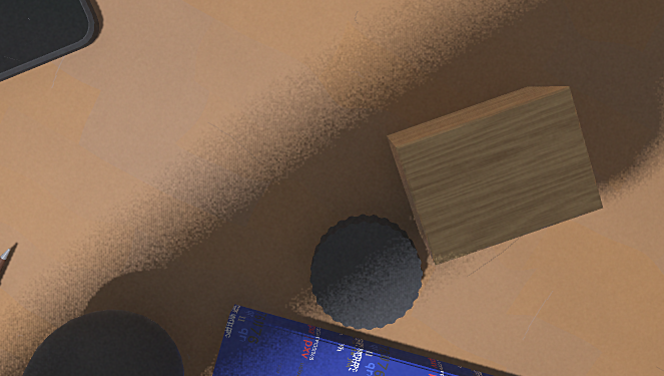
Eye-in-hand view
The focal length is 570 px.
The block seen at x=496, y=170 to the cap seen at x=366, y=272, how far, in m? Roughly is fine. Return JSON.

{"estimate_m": 0.08}

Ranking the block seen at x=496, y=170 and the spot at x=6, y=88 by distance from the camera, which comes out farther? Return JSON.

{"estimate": "spot at x=6, y=88"}

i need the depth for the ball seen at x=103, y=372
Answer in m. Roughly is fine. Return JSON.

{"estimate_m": 0.23}

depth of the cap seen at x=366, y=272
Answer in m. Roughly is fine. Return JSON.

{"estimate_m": 0.27}

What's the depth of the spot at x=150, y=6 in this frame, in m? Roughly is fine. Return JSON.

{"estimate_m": 0.27}

